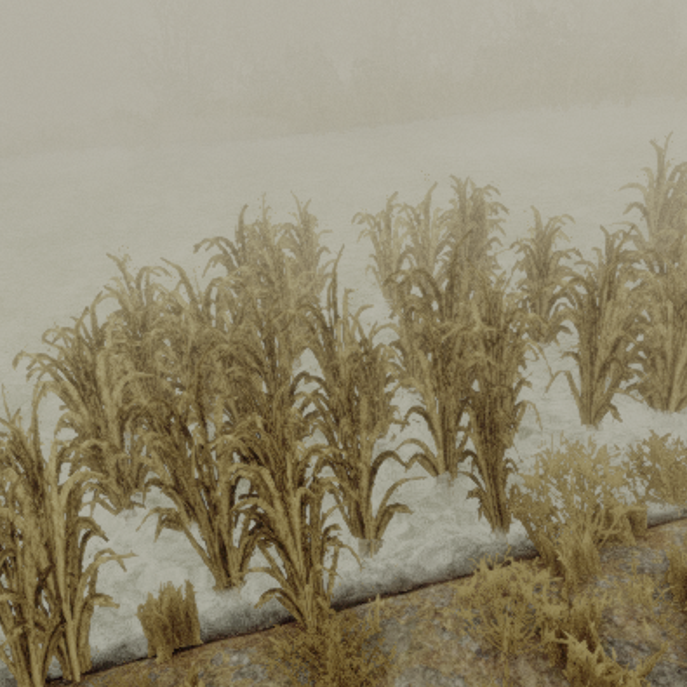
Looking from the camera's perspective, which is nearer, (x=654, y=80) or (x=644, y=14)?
(x=654, y=80)

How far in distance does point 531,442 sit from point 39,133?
32694mm

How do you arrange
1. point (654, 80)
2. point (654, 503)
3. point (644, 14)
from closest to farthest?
point (654, 503), point (654, 80), point (644, 14)

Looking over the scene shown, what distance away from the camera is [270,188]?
17118 millimetres

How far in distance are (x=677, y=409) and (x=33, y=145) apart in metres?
34.1

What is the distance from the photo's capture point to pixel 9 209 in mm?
18967

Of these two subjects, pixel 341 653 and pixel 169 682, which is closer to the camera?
pixel 341 653

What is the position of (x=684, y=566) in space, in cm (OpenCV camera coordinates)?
(203, 132, 342)

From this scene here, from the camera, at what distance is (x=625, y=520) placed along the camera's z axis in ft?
13.3

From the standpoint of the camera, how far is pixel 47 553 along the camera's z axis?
3.60 m

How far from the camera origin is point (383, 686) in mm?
3226

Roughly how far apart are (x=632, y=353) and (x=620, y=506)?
1817 millimetres

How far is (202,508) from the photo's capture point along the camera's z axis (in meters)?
4.06

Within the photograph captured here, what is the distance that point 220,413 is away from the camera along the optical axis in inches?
154

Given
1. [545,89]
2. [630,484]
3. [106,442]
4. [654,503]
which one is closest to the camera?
[106,442]

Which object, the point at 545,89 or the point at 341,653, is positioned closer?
the point at 341,653

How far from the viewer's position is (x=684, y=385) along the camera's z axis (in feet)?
17.7

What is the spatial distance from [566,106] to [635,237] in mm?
16717

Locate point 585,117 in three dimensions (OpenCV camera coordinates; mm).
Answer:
(9225, -8699, 21418)

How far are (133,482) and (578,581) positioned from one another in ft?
12.4

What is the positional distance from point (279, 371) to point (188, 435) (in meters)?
1.33

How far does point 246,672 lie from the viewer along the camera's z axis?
341 cm
